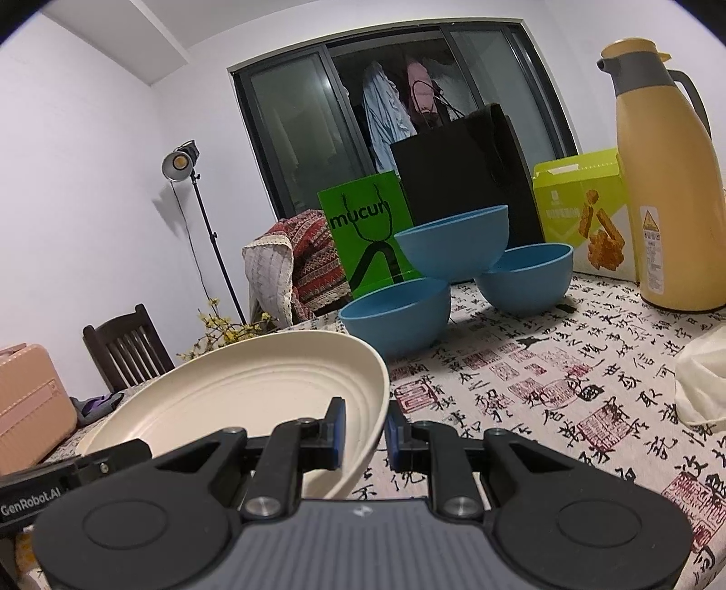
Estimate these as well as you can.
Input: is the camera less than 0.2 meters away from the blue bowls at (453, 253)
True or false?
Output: False
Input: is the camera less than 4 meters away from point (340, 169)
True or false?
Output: True
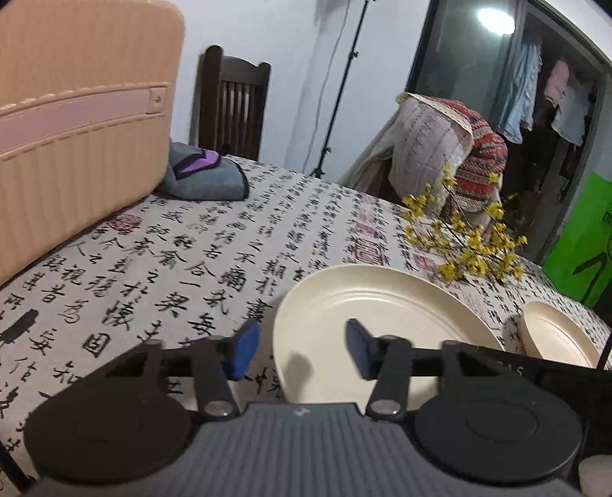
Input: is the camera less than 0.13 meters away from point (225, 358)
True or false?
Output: True
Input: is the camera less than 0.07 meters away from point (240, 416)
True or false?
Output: True
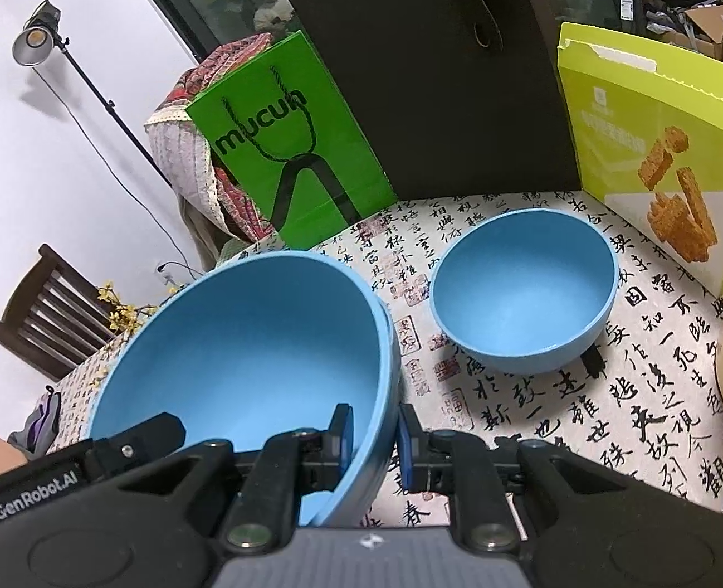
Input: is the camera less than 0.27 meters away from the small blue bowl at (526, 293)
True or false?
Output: False
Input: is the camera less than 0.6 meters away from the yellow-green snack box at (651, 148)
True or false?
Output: True
